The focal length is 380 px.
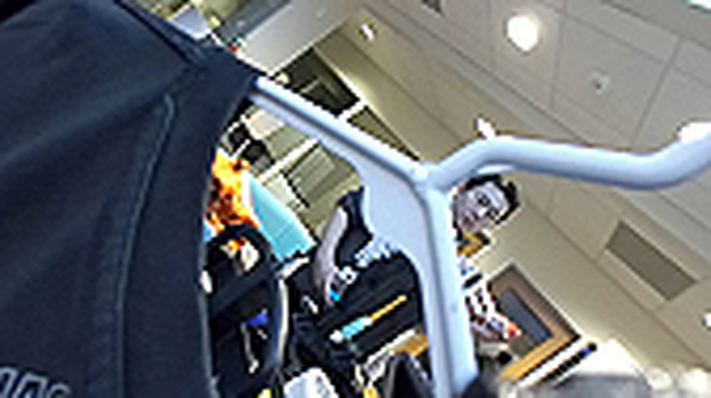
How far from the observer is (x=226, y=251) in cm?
99.4
